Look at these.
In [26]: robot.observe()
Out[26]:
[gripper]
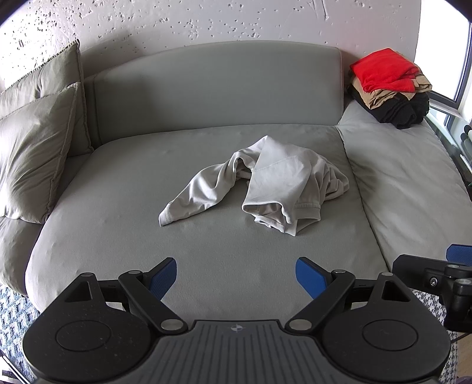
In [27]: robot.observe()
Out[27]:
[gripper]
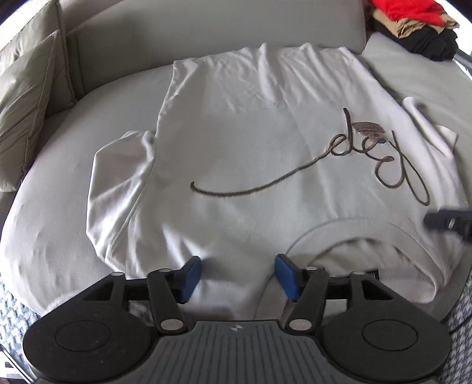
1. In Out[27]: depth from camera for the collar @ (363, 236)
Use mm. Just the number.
160
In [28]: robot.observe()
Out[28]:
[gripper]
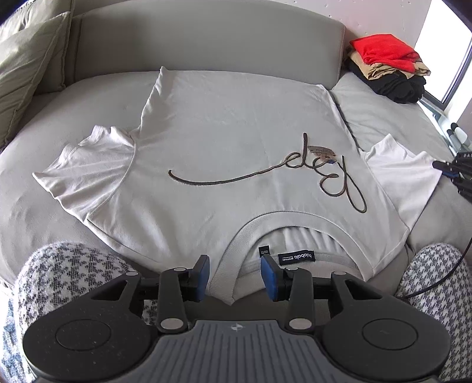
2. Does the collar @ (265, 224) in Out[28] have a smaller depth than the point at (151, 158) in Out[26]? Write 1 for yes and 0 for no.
1
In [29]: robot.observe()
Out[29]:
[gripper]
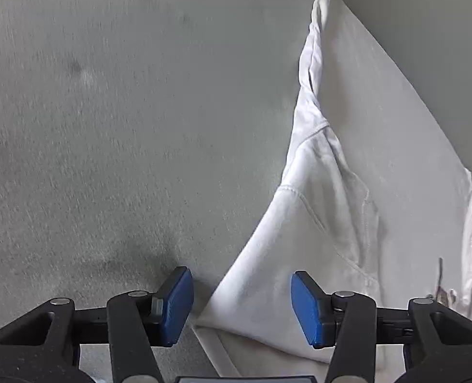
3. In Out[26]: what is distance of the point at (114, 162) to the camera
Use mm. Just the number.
556
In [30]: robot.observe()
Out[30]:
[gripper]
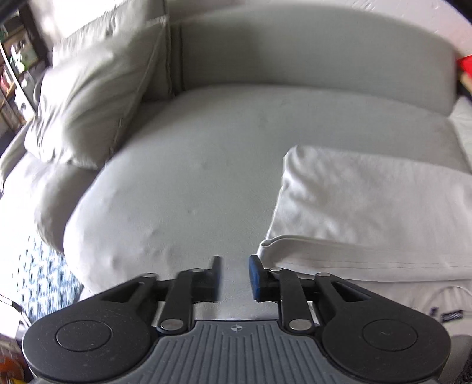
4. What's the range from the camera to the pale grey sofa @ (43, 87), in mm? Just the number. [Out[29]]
138
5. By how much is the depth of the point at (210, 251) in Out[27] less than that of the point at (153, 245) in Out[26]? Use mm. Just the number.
184
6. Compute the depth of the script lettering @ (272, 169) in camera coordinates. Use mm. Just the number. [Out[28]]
289
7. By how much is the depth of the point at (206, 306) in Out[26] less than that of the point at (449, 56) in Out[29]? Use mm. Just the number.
217
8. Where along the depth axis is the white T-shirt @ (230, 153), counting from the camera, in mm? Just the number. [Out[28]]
301
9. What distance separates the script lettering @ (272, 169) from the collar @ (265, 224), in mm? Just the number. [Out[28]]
99
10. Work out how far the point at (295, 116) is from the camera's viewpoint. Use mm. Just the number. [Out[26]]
626
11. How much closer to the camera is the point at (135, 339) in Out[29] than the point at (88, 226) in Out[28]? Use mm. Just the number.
104
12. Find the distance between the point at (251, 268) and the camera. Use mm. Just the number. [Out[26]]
316
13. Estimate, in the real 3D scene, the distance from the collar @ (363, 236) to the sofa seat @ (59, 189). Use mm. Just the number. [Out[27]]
405
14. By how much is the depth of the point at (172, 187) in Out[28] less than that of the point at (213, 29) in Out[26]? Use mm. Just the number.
341
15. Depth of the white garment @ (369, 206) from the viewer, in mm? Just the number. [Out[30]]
258
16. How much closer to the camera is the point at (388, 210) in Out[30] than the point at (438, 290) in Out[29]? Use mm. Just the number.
79
